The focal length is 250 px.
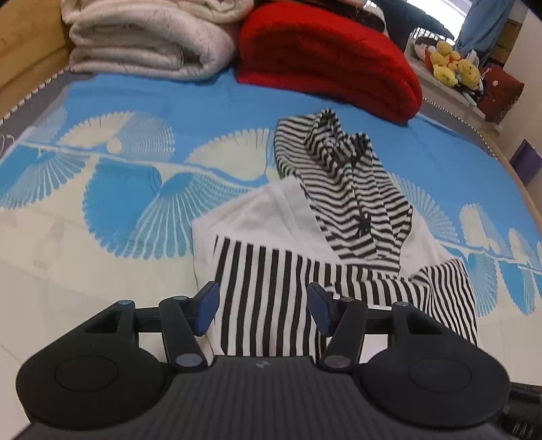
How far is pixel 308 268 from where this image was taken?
31.4 centimetres

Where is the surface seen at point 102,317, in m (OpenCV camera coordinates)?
(-0.060, 0.034, 0.075)

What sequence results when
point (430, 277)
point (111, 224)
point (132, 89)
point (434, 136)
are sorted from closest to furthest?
point (111, 224) → point (430, 277) → point (132, 89) → point (434, 136)

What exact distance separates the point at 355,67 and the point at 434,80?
0.811 meters

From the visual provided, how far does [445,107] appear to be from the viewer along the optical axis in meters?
1.014

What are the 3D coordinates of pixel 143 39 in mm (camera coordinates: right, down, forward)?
(-331, -509, 483)

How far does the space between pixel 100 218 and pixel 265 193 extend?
0.778 ft

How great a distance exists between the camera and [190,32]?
0.459 meters

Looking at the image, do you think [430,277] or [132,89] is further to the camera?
[132,89]

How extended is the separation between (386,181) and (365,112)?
33.5 cm

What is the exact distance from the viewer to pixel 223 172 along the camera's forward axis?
1.278 feet

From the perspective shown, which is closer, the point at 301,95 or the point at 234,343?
the point at 234,343

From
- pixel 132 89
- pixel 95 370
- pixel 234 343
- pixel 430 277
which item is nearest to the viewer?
pixel 95 370

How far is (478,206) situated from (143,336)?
82.6 centimetres

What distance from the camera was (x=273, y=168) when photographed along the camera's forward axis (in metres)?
0.421

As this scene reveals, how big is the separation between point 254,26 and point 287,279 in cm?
59.3

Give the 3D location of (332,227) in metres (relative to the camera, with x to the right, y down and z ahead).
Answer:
(0.096, 0.002, 0.356)

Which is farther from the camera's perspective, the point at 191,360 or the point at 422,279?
the point at 422,279

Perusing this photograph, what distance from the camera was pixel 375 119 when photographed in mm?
649

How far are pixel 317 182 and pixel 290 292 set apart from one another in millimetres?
201

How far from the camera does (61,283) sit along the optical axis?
0.773 feet

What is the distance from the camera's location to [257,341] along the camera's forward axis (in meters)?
0.252

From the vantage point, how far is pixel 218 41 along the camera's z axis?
19.85 inches
